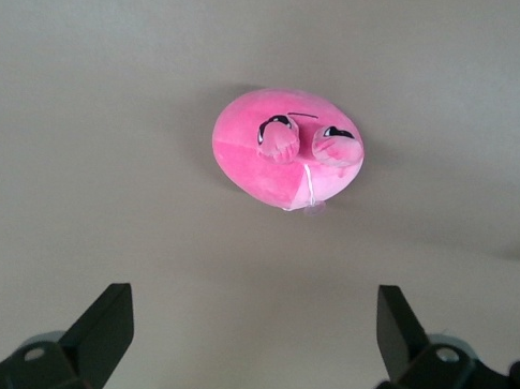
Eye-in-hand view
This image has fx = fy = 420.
From the end effector fingertips to the pink toy it is 26 cm.
